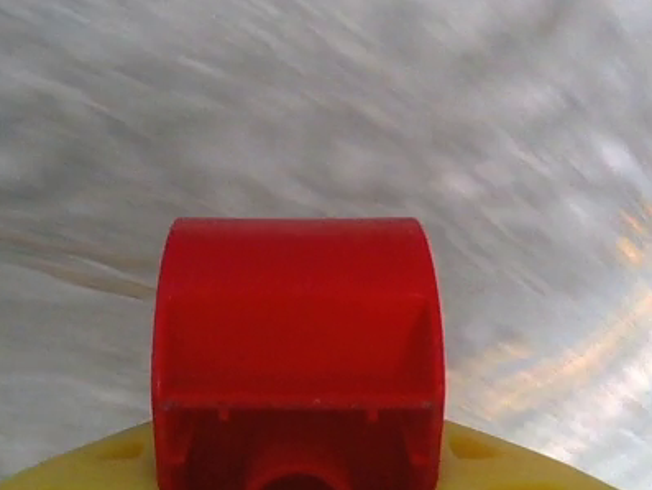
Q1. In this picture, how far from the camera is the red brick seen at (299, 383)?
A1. 72 mm

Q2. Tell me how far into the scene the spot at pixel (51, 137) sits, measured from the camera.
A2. 137 mm

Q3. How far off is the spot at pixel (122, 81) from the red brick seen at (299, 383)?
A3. 90 mm

